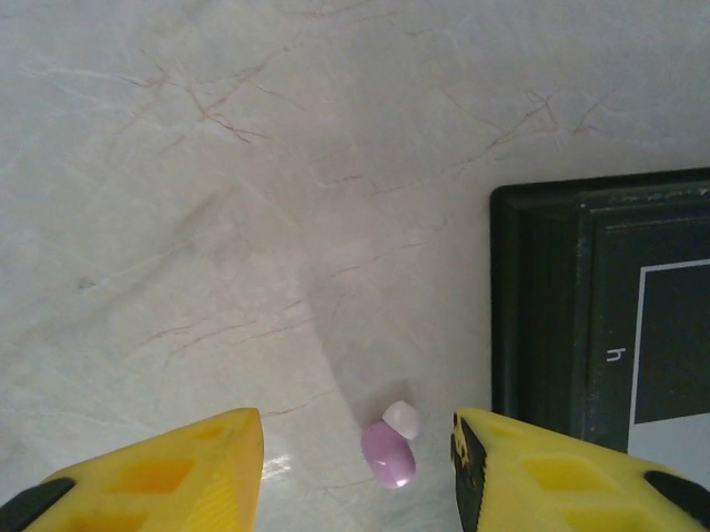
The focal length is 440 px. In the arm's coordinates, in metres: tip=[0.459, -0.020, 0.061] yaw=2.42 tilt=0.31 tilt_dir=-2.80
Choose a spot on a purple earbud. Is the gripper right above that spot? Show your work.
Purple earbud: pixel (388, 452)
Going straight down, the gripper lands at: (333, 352)
Gap right in the image ≈ 0.018 m
Gap up in the image ≈ -0.035 m
Image right, in the arm's axes = (cos(yaw), sin(yaw)) = (cos(2.42), sin(2.42)) = (-0.751, 0.661)
Image up, in the arm's axes = (-sin(yaw), cos(yaw)) = (-0.661, -0.751)
Move = gap right × image right + gap up × image up = 0.018 × (-0.751, 0.661) + (-0.035) × (-0.661, -0.751) = (0.010, 0.038) m
Goal = tip + move = (0.459, -0.020) + (0.010, 0.038) = (0.469, 0.018) m
Length of the move = √(0.010² + 0.038²) = 0.039 m
Lined up (within 0.02 m)? 0.039 ≥ 0.02, so no
